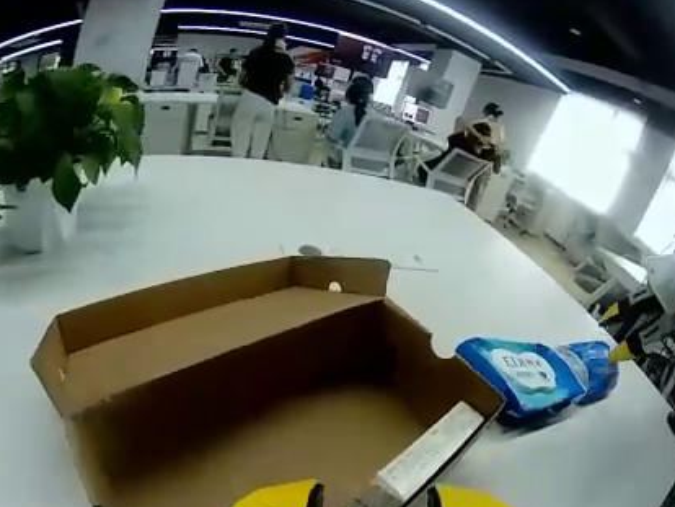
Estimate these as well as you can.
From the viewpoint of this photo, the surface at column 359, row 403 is 312 mm away.
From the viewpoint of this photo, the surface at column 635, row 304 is 345 mm away.
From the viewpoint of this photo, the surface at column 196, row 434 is 232 mm away.
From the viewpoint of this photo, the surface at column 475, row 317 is 521 mm away.
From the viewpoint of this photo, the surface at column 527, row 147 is 4492 mm away.
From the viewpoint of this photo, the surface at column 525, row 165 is 4397 mm away.
